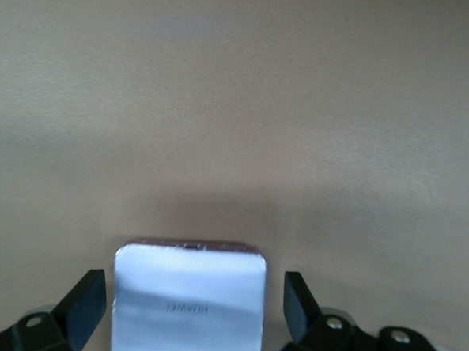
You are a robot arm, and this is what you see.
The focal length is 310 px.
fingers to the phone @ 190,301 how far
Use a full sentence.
The Euclidean distance from the gripper fingertips to the phone @ 190,301 is 1.4 cm.
